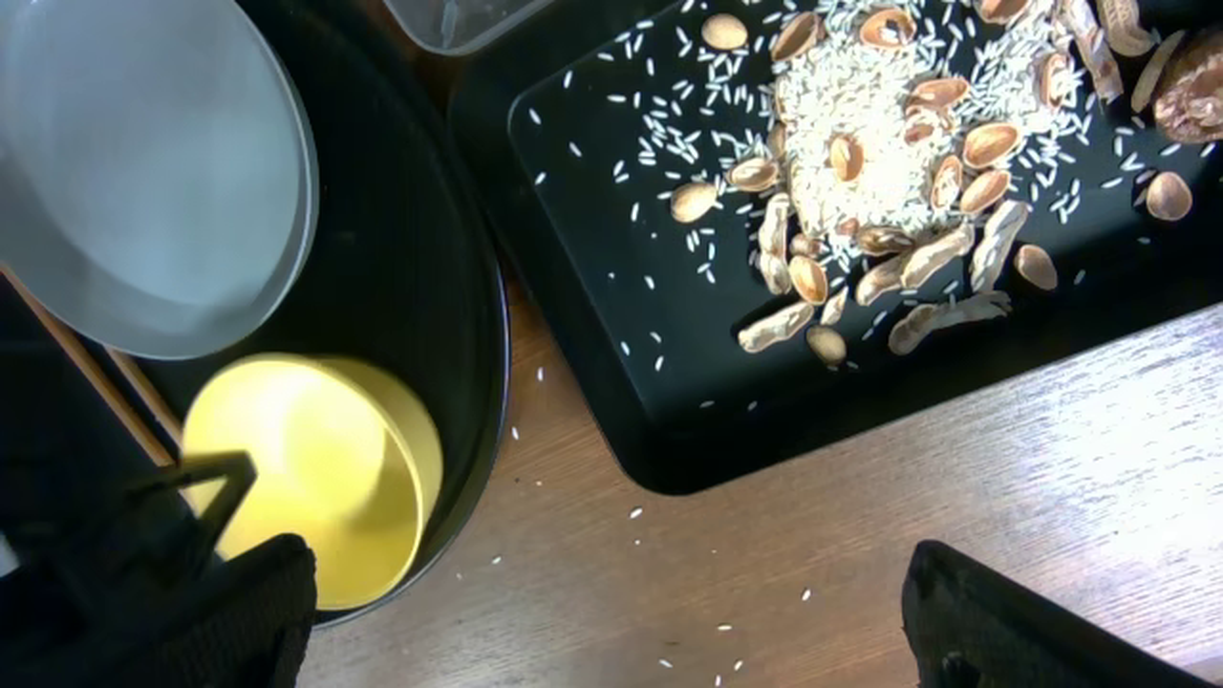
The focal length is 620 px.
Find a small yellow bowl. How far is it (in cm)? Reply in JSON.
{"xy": [333, 429], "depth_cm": 31.9}
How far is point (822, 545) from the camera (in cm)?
29.5
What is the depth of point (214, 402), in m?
0.285
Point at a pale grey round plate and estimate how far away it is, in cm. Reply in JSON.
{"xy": [159, 172], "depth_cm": 29.9}
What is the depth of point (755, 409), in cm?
28.0
